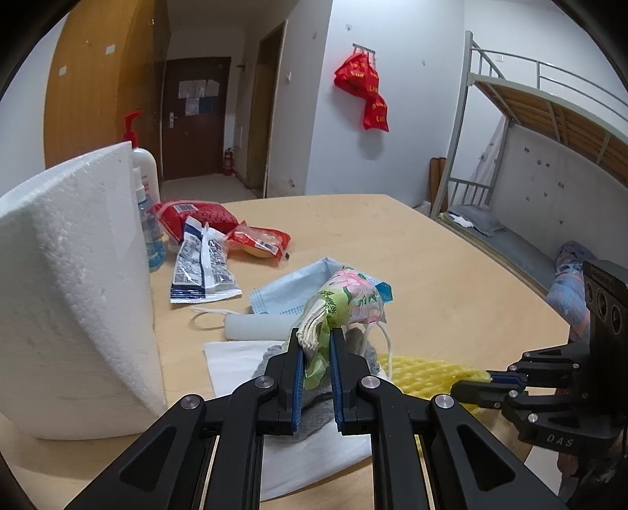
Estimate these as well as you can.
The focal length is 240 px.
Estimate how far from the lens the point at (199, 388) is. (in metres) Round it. Approximately 0.15 metres.
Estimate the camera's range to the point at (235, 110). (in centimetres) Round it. Approximately 303 centimetres.
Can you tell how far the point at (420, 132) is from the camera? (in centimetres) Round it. Approximately 178 centimetres.
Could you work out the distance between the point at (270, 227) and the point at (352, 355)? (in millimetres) Approximately 319 millimetres.
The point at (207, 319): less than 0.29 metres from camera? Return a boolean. True
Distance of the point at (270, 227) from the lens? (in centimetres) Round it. Approximately 38 centimetres.
